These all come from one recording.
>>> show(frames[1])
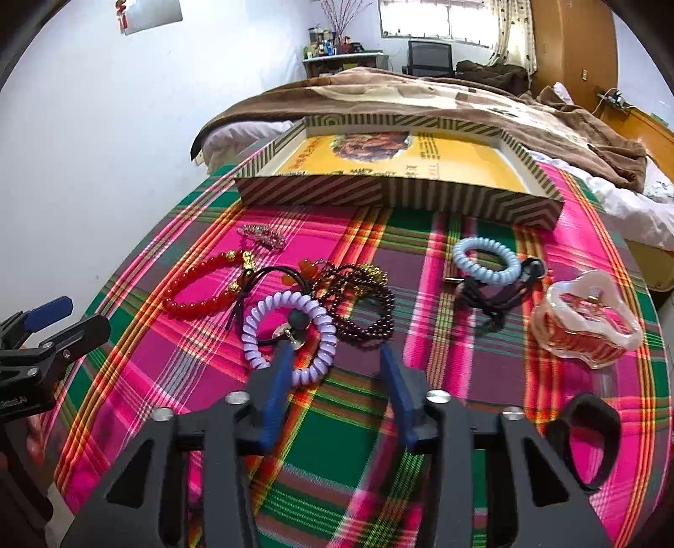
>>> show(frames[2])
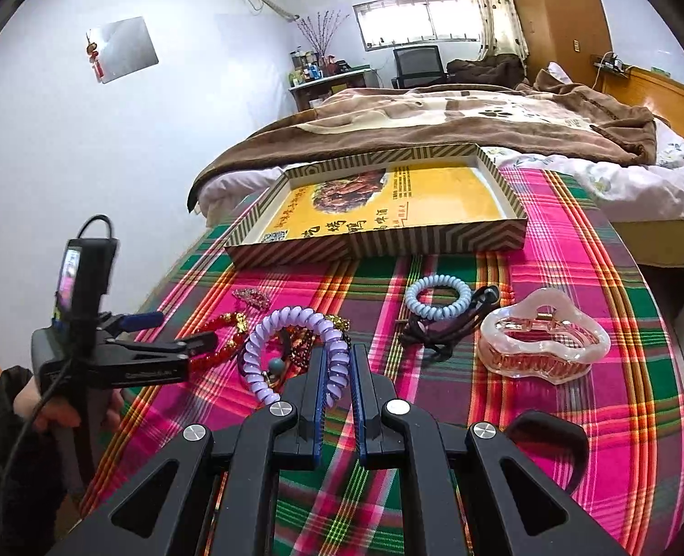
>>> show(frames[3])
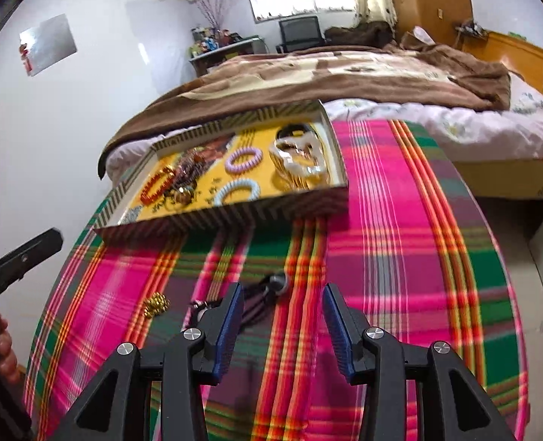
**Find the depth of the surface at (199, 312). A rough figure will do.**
About 17 centimeters

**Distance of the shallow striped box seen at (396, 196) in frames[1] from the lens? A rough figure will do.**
About 21 centimeters

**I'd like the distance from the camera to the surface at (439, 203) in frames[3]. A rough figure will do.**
About 19 centimeters

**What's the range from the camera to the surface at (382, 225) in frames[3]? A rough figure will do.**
About 19 centimeters

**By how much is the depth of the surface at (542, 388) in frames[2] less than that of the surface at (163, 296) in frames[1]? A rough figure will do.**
4 centimeters

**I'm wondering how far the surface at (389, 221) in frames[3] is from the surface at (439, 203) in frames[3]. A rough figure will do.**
About 6 centimeters

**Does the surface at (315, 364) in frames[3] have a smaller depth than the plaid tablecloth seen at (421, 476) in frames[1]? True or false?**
False

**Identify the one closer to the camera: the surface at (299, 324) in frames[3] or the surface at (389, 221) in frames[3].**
The surface at (299, 324) in frames[3]

